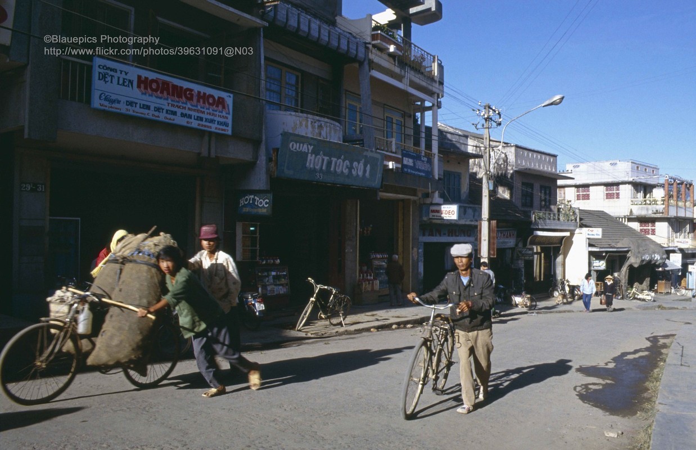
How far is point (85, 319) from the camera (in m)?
5.773
